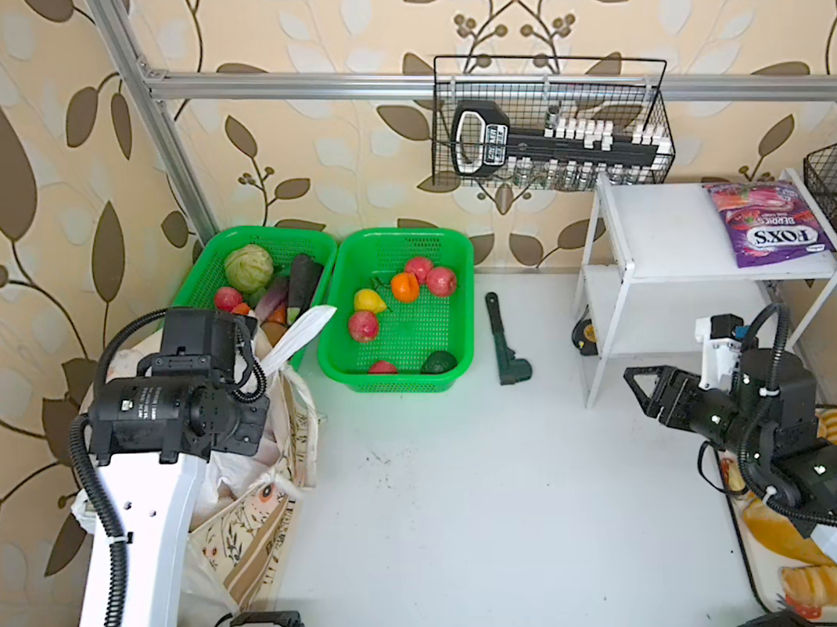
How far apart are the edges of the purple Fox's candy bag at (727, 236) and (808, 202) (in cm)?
13.4
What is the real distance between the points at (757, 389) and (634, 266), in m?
0.24
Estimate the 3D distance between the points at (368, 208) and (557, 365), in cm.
47.9
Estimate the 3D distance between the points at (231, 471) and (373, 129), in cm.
63.1
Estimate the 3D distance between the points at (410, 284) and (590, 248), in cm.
36.4
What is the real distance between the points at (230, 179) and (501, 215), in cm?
52.3
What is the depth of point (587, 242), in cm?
97.7
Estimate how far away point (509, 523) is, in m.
0.92
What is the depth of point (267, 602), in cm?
81.1
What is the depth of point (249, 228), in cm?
116.7
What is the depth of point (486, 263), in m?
1.25
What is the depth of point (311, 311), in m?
0.77
